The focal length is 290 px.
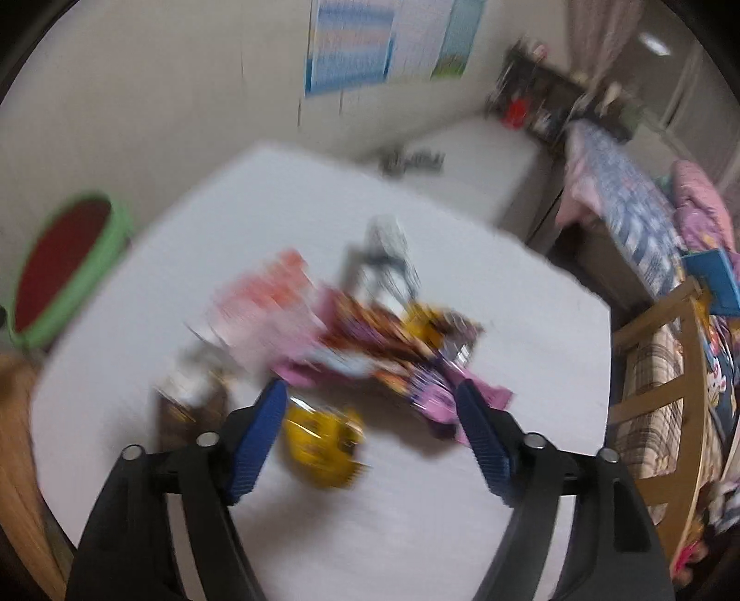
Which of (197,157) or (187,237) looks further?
(197,157)

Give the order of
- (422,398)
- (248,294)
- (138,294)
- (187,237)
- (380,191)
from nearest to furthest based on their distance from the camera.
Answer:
(422,398)
(248,294)
(138,294)
(187,237)
(380,191)

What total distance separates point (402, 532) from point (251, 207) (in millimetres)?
324

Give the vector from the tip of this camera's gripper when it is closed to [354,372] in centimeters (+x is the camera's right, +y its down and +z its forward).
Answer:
(-1.0, -0.2, 3.2)

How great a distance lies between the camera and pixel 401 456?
0.582 ft

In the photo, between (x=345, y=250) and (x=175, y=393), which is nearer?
(x=175, y=393)

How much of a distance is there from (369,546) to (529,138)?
2713mm

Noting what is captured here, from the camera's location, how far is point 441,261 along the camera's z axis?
0.269 m

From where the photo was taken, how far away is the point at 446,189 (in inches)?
43.53

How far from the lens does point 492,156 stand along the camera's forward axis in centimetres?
139.9

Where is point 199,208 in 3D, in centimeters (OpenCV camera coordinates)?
(-19.3, -11.7, 26.3)

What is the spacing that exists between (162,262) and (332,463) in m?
0.242

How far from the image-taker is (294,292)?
0.571 feet

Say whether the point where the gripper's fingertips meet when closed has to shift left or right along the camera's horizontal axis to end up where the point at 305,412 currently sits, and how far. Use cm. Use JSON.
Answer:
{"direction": "left", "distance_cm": 3.9}

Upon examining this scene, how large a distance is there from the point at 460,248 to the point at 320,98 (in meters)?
0.711

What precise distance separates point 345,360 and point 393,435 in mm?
69

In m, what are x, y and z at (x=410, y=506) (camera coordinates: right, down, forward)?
(0.027, 0.132, 0.159)

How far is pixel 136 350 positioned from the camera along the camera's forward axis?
0.583 ft

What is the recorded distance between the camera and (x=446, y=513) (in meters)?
0.159

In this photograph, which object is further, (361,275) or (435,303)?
(435,303)

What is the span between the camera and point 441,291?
0.251 meters

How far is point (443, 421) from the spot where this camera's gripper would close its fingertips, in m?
0.052

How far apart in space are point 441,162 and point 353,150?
412mm

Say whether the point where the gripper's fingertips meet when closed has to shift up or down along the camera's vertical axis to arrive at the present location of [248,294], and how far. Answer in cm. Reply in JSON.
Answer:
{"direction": "up", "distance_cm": 4.8}

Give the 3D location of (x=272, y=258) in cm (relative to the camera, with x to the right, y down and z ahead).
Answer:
(-8.8, -4.8, 24.2)

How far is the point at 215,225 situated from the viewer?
0.831 ft

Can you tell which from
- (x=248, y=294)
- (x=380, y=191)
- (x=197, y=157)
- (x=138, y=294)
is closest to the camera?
(x=248, y=294)
